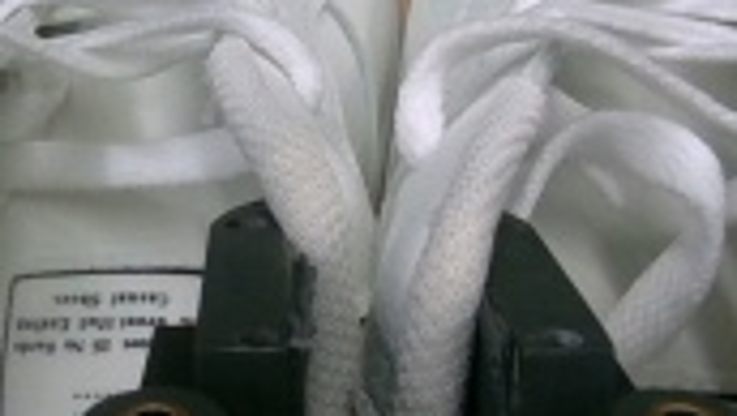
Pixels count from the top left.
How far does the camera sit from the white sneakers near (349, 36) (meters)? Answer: Somewhere near 0.172 m.
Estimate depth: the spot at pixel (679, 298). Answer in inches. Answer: 5.0 in or so.
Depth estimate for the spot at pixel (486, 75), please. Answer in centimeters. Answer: The spot at pixel (486, 75) sits about 14.3 cm away.
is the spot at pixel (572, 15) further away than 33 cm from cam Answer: No.
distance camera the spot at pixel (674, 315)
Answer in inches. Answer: Its depth is about 5.0 in.
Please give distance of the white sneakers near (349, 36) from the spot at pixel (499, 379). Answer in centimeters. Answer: Roughly 10.2 cm in a straight line.
